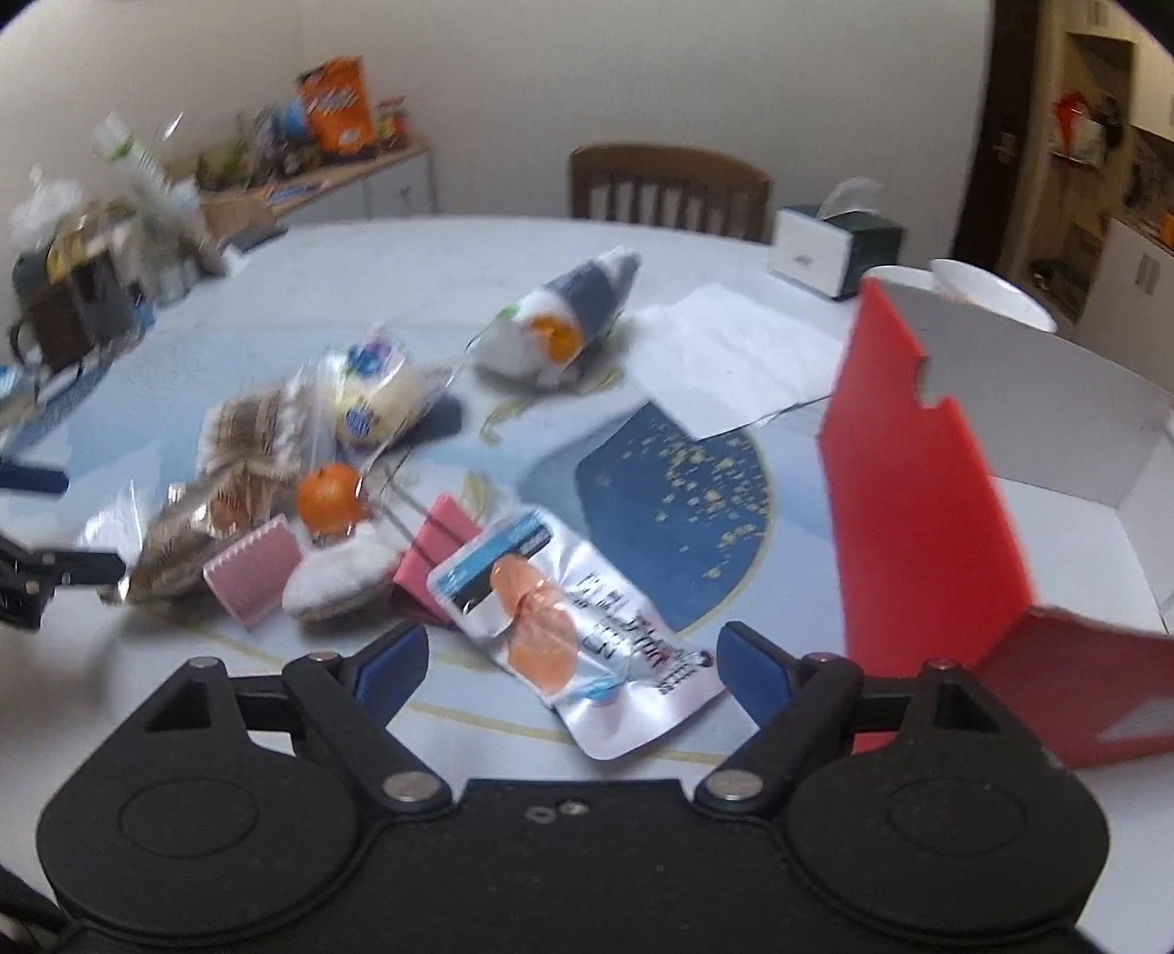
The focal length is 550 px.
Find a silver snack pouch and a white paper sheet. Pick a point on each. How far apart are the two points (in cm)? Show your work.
Silver snack pouch: at (527, 591), depth ≈ 21.2 cm
White paper sheet: at (723, 362), depth ≈ 36.4 cm
Difference across the image ≈ 18.0 cm
Depth difference = 36.4 − 21.2 = 15.2 cm
Distance = √(difference across the image² + depth difference²) = √(18.0² + 15.2²) = 23.6 cm
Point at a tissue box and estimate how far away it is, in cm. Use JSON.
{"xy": [825, 256], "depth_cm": 45.0}
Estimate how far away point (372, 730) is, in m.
0.068
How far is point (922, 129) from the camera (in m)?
0.826
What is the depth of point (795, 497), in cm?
27.5
